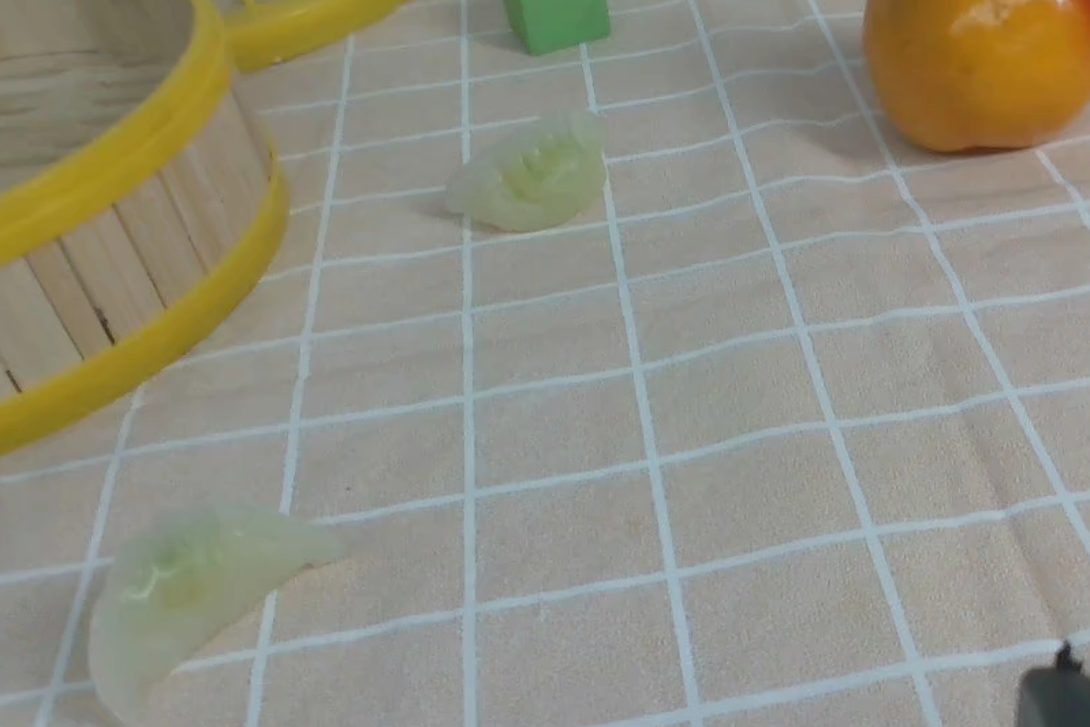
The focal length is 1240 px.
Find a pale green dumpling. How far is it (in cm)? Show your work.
Location: (527, 181)
Edge pixels: (463, 214), (602, 145)
Apparent span = sqrt((602 - 463)^2 + (214 - 145)^2) = 155 px
True span: about 5.3 cm
Depth = focal length * true span / apparent span = 1240 * 5.3 / 155 = 42.4 cm
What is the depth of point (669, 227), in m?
0.403
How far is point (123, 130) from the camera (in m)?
0.342
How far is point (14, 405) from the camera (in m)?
0.346
